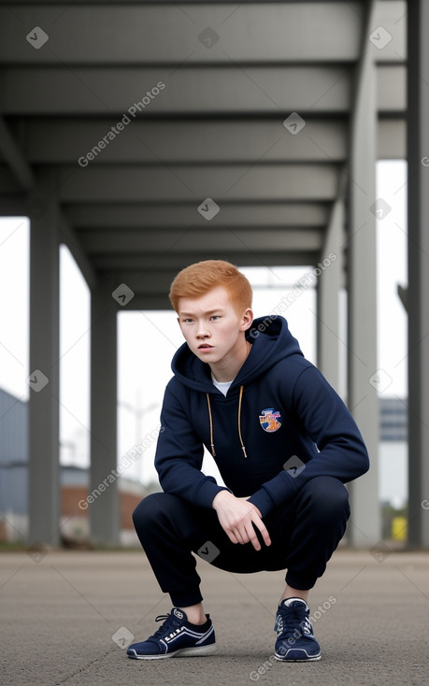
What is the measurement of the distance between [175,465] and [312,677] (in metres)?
0.80

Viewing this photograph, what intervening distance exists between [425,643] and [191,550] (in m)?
0.92

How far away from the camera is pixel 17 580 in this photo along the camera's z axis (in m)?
8.85

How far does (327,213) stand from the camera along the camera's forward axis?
2431 centimetres

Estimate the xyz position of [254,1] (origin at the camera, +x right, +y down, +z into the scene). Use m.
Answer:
(0.56, -4.77, 15.23)

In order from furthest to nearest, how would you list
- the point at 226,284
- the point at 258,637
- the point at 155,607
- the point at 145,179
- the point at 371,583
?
1. the point at 145,179
2. the point at 371,583
3. the point at 155,607
4. the point at 258,637
5. the point at 226,284

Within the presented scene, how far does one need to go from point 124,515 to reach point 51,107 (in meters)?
32.7

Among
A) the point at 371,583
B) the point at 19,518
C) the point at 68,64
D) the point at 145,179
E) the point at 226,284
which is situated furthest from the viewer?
the point at 19,518

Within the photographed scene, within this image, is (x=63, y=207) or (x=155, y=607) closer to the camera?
(x=155, y=607)

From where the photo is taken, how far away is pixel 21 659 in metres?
3.31

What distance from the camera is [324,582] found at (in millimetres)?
8195

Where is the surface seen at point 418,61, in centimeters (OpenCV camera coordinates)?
(256, -354, 1371)

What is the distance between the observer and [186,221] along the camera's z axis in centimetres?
2397

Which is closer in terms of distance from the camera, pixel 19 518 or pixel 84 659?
pixel 84 659

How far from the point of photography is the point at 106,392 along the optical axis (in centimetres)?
3050

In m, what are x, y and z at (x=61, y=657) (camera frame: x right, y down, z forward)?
(-0.47, 0.97, 3.36)

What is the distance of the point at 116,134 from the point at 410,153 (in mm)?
6391

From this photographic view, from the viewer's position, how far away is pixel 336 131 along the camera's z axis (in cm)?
1966

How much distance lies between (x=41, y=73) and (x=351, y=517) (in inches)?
373

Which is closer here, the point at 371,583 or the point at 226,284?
the point at 226,284

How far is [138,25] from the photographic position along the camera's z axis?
15.3 meters

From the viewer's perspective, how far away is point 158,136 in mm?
18719

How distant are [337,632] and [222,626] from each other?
21.3 inches
